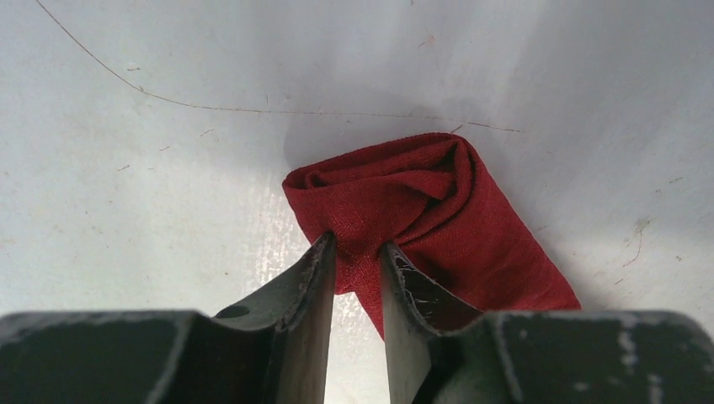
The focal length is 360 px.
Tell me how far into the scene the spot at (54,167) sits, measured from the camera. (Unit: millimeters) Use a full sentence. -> The estimated depth of the spot at (54,167) from the camera is 131 millimeters.
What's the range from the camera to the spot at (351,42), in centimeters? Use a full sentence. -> In camera coordinates, the spot at (351,42) has a depth of 11.9 centimeters.
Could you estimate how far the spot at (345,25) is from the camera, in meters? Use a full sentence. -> In this image, the depth of the spot at (345,25) is roughly 0.116 meters.
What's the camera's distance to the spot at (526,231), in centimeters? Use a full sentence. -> The spot at (526,231) is at a depth of 17.1 centimeters.
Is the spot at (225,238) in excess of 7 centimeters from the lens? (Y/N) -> Y
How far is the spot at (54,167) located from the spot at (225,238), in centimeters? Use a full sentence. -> The 3D distance between the spot at (54,167) and the spot at (225,238) comes to 6.7 centimeters.
